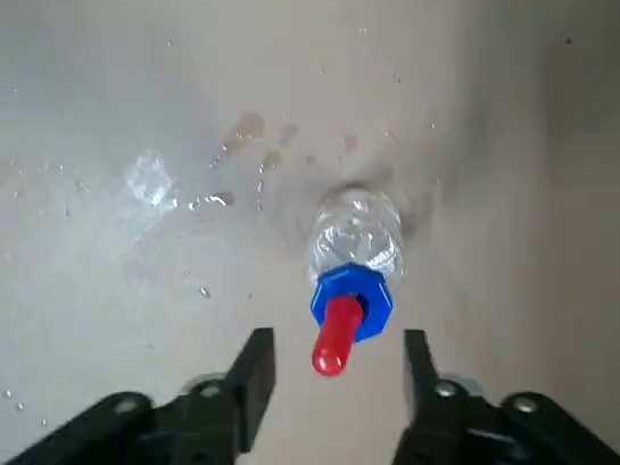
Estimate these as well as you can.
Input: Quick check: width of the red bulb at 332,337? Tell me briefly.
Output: The red bulb at 332,337 is roughly 1.4 centimeters across.
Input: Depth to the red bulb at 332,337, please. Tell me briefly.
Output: The z-distance from the camera to the red bulb at 332,337 is 16.4 centimeters.
